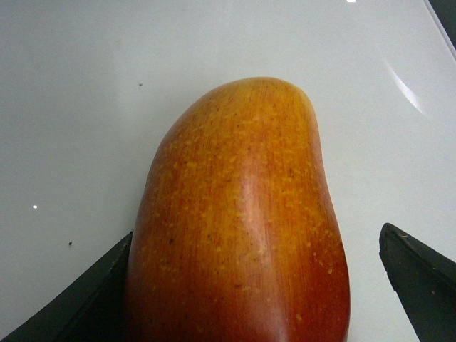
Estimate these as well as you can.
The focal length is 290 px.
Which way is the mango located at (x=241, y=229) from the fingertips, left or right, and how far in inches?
Left by 0.3 inches

